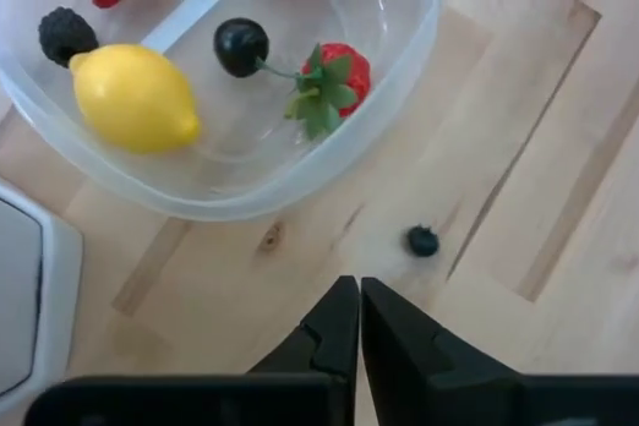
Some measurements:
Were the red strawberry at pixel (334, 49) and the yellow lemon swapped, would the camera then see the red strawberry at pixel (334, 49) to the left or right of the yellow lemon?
left
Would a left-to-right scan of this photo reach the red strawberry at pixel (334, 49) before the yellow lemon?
no
